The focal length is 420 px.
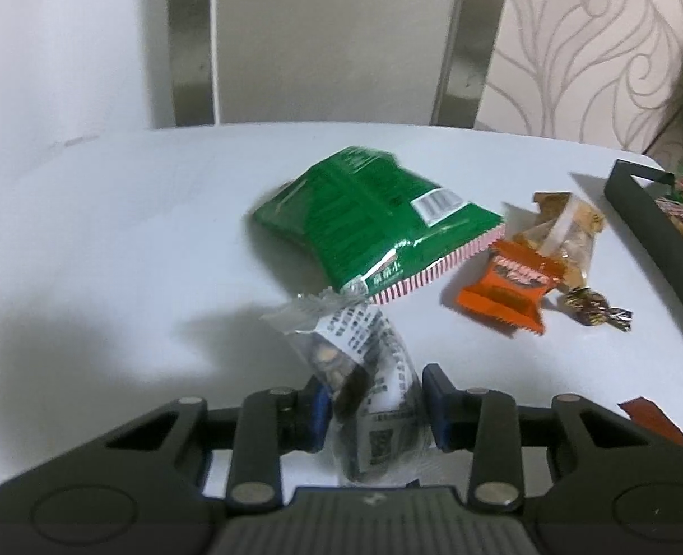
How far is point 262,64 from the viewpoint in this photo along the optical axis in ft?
1.401

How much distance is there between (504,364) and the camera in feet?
0.701

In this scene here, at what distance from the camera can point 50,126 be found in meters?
0.435

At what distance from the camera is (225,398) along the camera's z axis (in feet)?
0.619

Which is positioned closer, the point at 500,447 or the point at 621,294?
the point at 500,447

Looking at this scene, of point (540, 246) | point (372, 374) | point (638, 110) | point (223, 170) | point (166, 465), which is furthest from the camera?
point (638, 110)

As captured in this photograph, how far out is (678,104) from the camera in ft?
1.722

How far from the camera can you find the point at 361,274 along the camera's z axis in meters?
0.199

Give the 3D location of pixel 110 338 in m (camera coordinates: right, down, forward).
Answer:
(-0.129, 0.034, 0.205)

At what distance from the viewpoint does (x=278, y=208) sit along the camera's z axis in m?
0.248

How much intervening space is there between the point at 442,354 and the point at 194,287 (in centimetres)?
14.8

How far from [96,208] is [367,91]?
33.3 cm

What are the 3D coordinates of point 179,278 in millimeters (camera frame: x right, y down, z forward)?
(-100, 1, 242)

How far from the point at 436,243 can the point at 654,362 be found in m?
0.176

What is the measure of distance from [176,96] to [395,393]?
17.80 inches

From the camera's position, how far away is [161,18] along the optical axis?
0.402 meters

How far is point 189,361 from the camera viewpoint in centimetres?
20.1

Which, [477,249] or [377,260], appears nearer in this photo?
[377,260]

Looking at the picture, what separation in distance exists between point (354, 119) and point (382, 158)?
0.278 metres

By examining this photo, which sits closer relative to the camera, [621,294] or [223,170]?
[621,294]

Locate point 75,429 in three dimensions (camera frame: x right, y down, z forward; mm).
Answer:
(-132, 74, 165)

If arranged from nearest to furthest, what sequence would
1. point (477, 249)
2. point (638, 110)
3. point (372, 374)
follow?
point (372, 374), point (477, 249), point (638, 110)

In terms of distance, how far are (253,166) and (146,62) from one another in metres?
0.272
